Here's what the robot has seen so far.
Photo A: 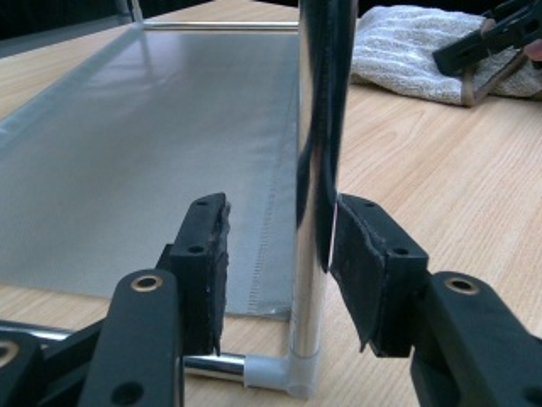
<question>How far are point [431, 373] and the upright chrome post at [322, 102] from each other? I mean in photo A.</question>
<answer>Approx. 2.2 in.</answer>
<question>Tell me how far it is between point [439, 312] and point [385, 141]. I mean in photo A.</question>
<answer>Approx. 9.3 in.</answer>
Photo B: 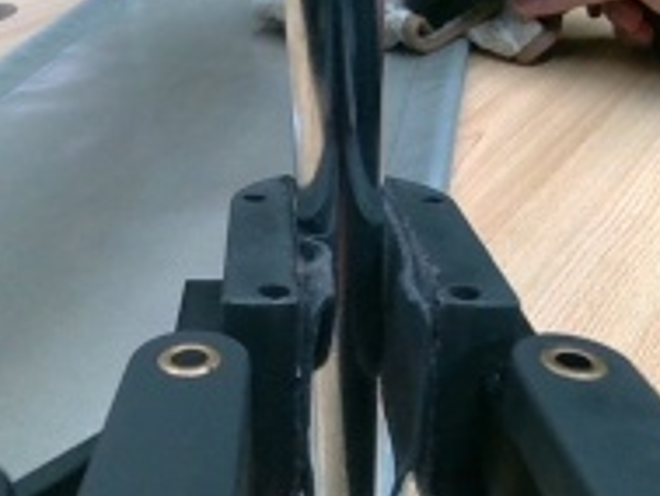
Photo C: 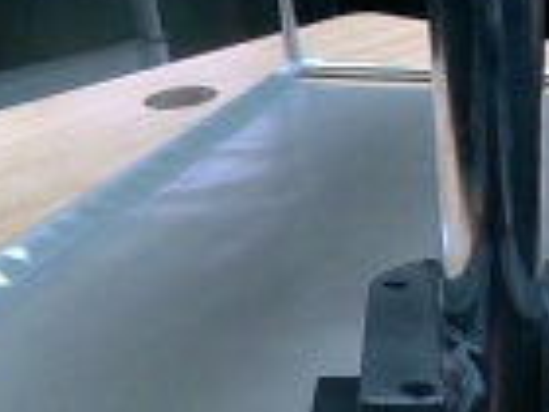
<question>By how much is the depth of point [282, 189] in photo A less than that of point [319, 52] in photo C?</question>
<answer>17.1 in.</answer>
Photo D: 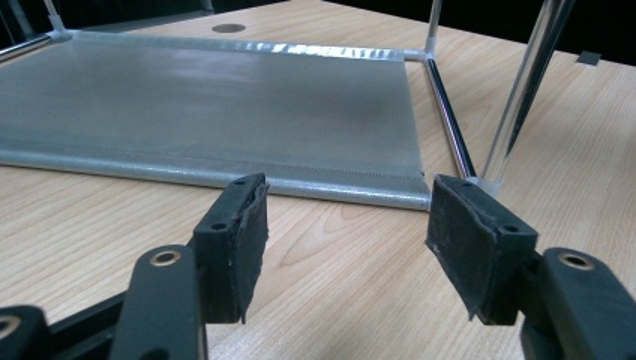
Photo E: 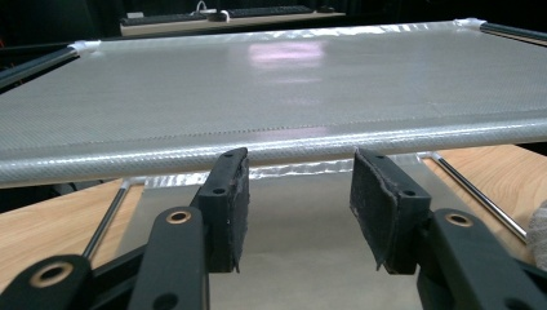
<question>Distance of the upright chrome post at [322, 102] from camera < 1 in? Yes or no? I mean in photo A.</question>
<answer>No.</answer>
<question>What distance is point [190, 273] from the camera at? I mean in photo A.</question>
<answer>Approx. 3.0 in.</answer>
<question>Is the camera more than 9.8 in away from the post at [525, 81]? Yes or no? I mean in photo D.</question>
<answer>No.</answer>
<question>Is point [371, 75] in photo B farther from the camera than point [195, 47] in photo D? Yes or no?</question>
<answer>No.</answer>
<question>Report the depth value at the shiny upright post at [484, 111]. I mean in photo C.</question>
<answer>Approx. 3.1 in.</answer>
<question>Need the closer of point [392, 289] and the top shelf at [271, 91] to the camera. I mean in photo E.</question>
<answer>The top shelf at [271, 91].</answer>
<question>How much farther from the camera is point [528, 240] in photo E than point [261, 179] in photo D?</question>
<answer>7.8 in.</answer>
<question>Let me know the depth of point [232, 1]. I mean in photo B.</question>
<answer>Approx. 20.8 in.</answer>
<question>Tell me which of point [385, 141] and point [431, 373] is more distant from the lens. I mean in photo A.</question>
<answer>Point [385, 141].</answer>
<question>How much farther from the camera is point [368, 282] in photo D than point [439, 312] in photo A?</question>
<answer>3.5 in.</answer>
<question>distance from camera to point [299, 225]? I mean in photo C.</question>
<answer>Approx. 15.6 in.</answer>
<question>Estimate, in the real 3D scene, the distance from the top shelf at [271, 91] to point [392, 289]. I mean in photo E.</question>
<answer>Approx. 8.5 in.</answer>
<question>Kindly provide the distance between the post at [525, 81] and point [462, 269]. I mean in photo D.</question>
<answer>Approx. 3.7 in.</answer>
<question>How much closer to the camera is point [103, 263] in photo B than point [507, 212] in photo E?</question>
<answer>2.5 in.</answer>
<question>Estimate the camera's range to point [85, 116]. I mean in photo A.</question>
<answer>Approx. 12.6 in.</answer>
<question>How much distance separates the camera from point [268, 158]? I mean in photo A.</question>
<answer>Approx. 10.5 in.</answer>
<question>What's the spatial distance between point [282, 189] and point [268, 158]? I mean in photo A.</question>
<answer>Approx. 1.5 in.</answer>
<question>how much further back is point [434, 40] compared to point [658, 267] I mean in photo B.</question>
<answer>Approx. 6.1 in.</answer>
